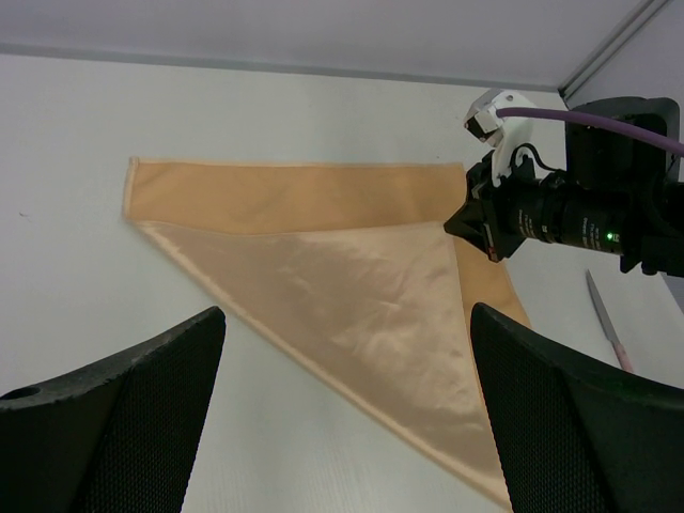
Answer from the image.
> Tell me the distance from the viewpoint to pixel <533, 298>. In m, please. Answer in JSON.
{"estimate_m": 0.596}
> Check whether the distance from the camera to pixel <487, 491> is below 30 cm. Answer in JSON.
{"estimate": false}
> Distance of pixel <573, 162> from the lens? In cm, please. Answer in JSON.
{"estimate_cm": 32.1}
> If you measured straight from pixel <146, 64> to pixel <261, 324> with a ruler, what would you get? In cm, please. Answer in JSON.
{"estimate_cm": 39.1}
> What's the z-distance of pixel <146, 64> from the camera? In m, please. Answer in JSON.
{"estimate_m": 0.559}
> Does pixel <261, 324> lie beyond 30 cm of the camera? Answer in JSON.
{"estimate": true}
